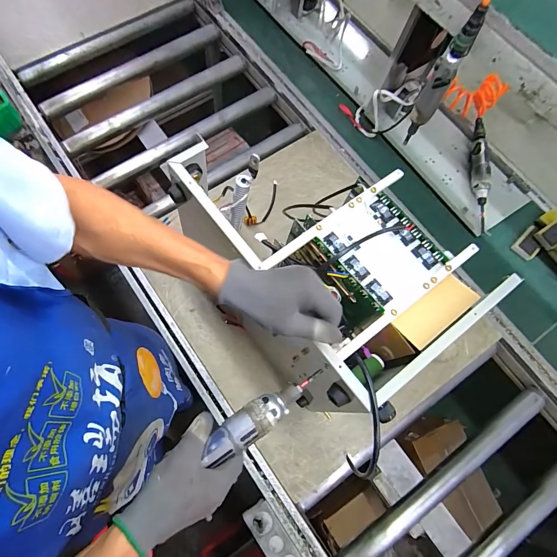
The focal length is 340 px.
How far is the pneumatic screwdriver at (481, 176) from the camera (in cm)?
84.1
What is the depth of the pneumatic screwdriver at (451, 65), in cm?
62.7
